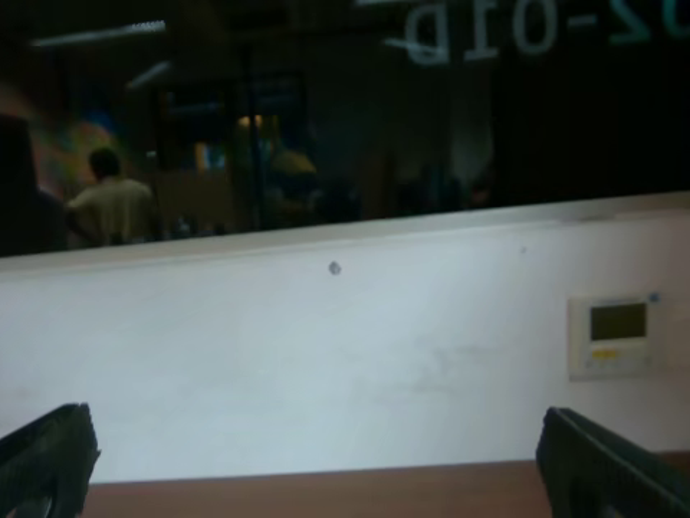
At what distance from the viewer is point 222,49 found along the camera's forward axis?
0.714 meters

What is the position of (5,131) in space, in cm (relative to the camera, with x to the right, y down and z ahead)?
(-56.2, -21.1, 72.6)

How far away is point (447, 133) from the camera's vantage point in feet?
2.357

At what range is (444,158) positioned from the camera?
72.4cm

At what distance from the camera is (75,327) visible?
708 mm

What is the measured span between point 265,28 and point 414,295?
46.8cm

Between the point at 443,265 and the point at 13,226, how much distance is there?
0.705m

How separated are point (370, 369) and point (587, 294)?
1.095 feet

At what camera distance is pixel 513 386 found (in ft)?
2.370

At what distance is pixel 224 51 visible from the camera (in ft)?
2.343

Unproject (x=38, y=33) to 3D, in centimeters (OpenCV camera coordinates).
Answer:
(-49.6, -36.4, 71.2)

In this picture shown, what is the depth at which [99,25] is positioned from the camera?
71.0 cm

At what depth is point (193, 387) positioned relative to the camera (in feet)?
2.376

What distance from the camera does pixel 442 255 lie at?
2.267 feet

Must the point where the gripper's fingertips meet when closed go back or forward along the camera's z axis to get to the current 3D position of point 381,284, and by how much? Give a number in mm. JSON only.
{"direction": "forward", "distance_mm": 603}

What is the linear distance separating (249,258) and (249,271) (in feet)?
0.064

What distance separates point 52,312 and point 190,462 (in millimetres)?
327

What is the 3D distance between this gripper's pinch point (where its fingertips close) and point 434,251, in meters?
0.613

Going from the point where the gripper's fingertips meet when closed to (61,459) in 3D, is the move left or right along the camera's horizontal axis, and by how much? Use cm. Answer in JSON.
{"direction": "left", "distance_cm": 4.4}

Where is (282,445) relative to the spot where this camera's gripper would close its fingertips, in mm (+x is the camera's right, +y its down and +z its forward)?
(-94, 263, 644)

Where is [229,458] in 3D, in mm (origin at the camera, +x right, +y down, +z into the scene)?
(-188, 322, 741)

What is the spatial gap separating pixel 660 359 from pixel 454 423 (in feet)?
1.027
